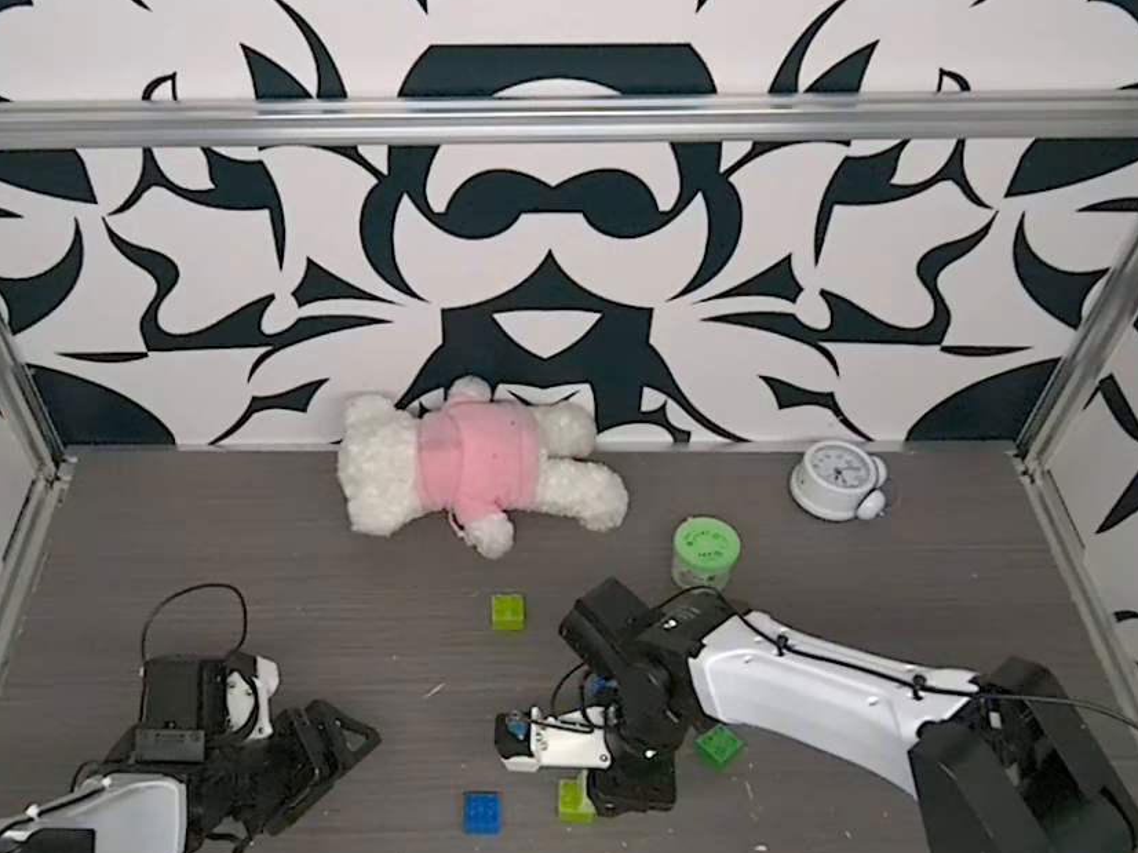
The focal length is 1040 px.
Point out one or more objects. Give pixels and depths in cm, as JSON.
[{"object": "white alarm clock", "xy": [831, 478], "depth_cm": 115.9}, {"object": "white plush teddy pink shirt", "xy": [480, 462], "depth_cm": 109.6}]
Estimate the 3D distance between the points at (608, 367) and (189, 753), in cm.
66.8
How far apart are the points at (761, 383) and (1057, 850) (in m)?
0.78
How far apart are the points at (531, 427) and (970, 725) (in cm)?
64.9
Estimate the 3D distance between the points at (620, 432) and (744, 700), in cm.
65.9
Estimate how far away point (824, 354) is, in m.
1.19
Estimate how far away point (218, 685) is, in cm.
78.1
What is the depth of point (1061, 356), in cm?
118.1
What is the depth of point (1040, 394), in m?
1.22
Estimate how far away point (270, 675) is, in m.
0.91
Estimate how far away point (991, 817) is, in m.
0.51
